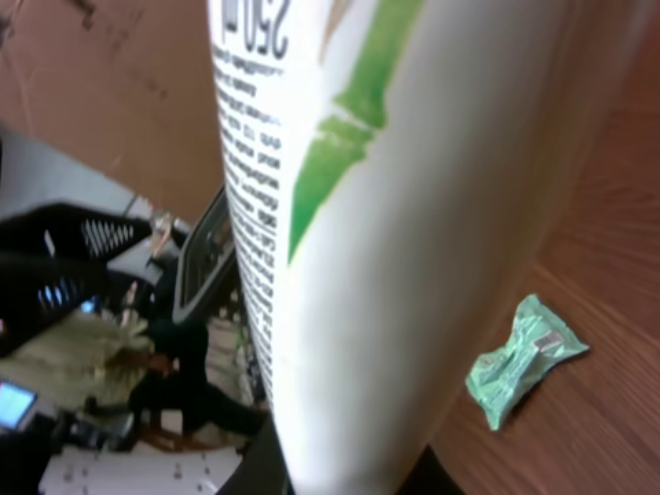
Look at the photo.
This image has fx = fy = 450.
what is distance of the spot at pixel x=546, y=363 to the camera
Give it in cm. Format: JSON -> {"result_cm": 43.9}
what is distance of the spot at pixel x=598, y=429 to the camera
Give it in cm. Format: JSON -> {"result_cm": 7.3}
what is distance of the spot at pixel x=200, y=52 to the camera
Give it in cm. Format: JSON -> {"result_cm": 81.4}
